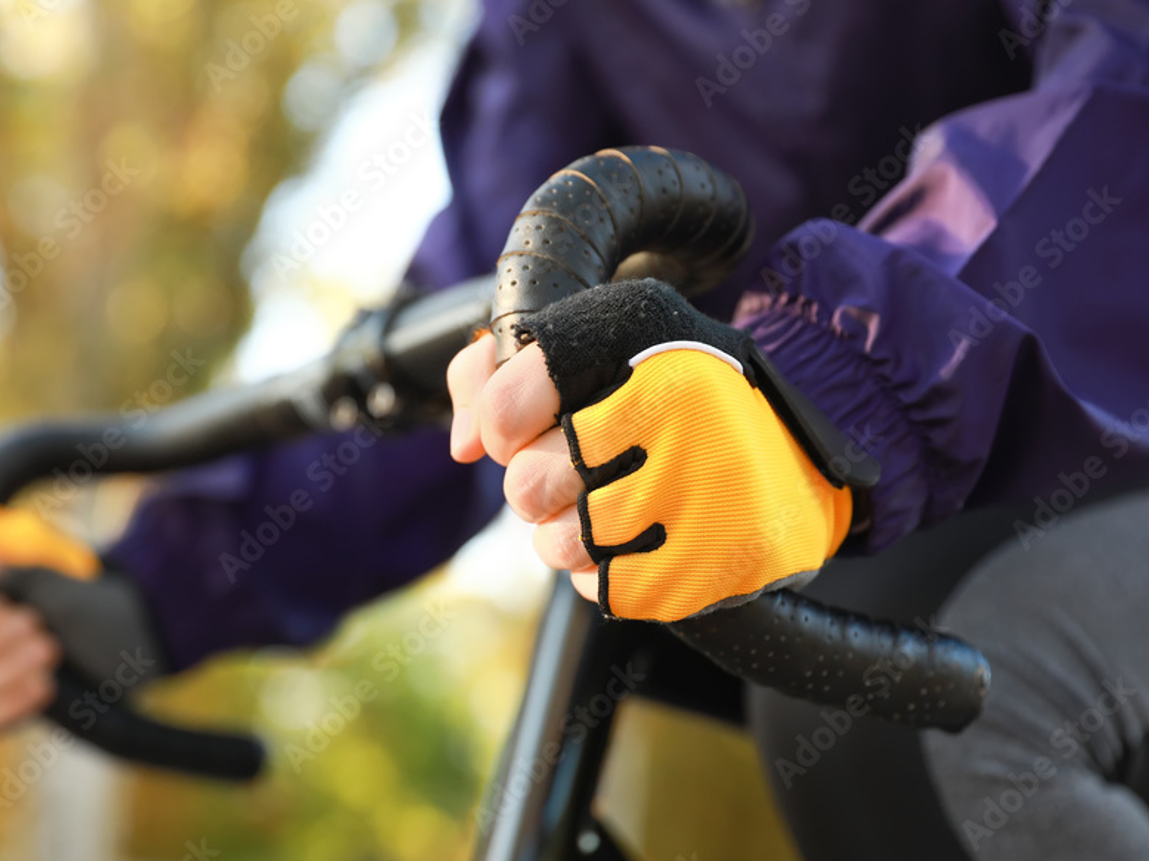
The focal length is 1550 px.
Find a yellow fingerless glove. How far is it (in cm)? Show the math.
Pixel: (690, 455)
Edges: (575, 296), (787, 585)
Size in the image = sqrt((787 - 575)^2 + (585 - 296)^2) = 358 px
True size: about 9.1 cm
Distance = focal length * true size / size in the image = 1550 * 9.1 / 358 = 39.4 cm
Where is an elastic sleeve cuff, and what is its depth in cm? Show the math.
Pixel: (849, 409)
Edges: (779, 297), (917, 527)
Size in the image = sqrt((917 - 779)^2 + (527 - 297)^2) = 268 px
True size: about 8.3 cm
Distance = focal length * true size / size in the image = 1550 * 8.3 / 268 = 48.0 cm
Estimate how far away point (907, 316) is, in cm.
47.5
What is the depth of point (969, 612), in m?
0.526
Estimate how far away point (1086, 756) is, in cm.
52.0
